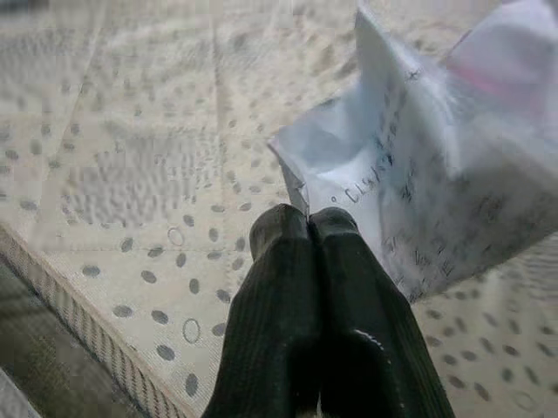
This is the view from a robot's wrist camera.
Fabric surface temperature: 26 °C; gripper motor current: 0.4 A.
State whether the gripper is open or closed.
closed

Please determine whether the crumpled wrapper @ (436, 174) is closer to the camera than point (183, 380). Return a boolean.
True

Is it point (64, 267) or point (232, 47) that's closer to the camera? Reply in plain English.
Pretty sure it's point (64, 267).

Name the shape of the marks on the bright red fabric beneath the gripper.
The fabric is cream, with oval spots.

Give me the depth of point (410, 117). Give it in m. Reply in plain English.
Somewhere near 0.097 meters.

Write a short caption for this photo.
A dark gripper reaches toward a crumpled piece of white paper on a cream spotted fabric surface.

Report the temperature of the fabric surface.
26 °C

